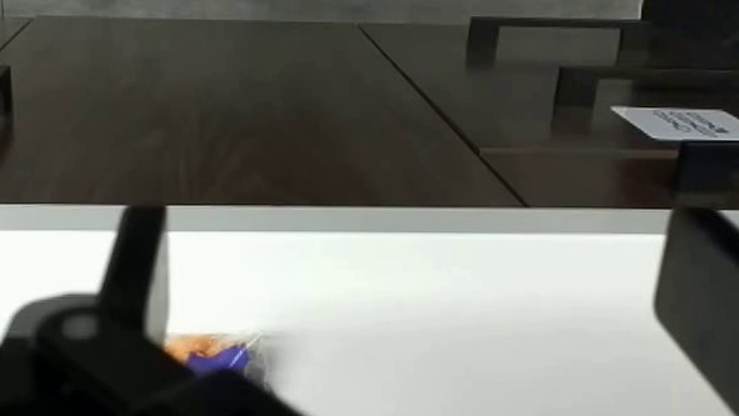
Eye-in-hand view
- Which is closest to the camera between the surface at (64,224) and the surface at (140,51)?
- The surface at (64,224)
- Seen from the camera, which is farther off, the surface at (614,319) or the surface at (657,176)?
- The surface at (657,176)
- For this image, is the camera closer to the surface at (116,215) or not, when compared with the surface at (599,204)?
- Yes
- Guess how far the surface at (643,295) is from the lens. [m]
- 0.544 m
- Find the real distance, not the image one, between the surface at (657,176) and the surface at (643,295). [m]
- 0.156 m
